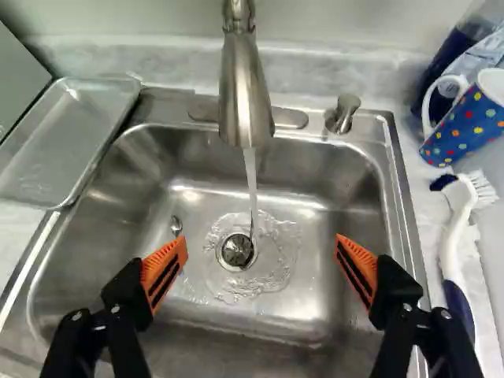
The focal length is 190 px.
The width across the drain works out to 10.0 cm.
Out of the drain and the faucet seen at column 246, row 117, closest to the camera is the faucet.
